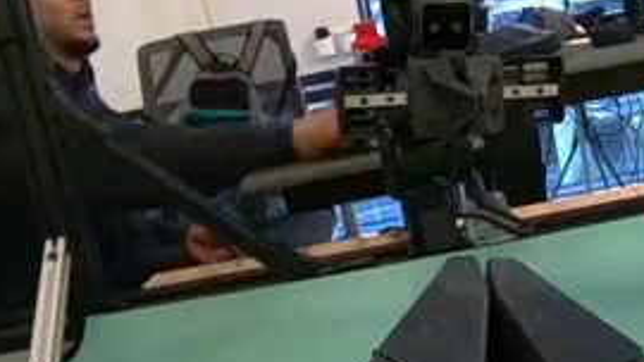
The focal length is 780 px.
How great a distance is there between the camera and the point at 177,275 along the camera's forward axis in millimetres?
920

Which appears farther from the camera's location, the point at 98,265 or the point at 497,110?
the point at 98,265

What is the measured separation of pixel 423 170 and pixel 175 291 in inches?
12.27

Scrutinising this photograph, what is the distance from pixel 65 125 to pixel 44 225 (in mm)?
103

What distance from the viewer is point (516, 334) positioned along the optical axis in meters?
0.081

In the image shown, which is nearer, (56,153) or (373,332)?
(373,332)

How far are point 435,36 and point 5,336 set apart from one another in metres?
0.551

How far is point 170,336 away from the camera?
74.8cm

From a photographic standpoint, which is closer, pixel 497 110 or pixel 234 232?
pixel 497 110

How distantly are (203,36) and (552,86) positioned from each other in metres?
1.939

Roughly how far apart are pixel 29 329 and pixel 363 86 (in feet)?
1.534

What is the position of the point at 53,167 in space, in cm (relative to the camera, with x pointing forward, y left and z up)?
(79.8, 25.9, 1.4)

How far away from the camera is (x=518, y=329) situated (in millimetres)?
81

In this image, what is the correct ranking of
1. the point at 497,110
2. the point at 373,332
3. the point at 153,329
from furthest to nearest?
the point at 153,329, the point at 373,332, the point at 497,110

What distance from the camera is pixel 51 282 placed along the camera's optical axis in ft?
2.590

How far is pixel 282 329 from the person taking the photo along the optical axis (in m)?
0.704

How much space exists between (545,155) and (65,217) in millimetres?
657

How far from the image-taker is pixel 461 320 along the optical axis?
81 millimetres

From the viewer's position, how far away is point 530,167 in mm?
1110

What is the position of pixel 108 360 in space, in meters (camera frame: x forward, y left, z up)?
(0.735, 0.189, -0.162)

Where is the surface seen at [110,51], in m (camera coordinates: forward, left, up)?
(3.532, 0.910, 0.575)

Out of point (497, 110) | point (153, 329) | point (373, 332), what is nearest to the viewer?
point (497, 110)

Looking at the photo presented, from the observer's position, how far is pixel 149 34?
350.3 centimetres
